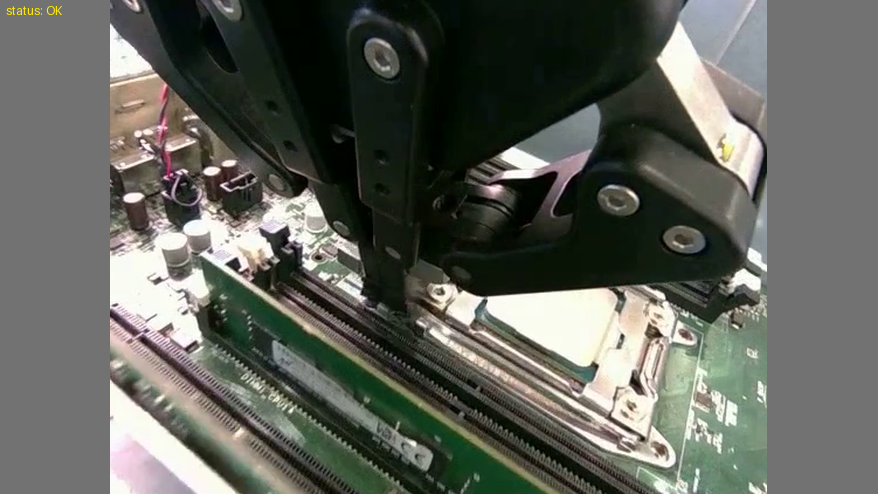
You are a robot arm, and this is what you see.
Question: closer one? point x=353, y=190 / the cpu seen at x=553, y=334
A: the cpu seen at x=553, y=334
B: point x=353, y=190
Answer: B

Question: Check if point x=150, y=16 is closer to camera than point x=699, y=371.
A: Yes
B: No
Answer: A

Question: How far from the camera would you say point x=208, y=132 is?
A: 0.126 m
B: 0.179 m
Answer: B

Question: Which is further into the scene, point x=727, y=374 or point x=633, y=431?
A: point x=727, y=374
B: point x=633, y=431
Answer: A

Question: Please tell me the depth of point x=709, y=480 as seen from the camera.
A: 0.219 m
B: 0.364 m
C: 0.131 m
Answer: C

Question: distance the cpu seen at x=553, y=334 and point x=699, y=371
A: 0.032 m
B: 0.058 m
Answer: B

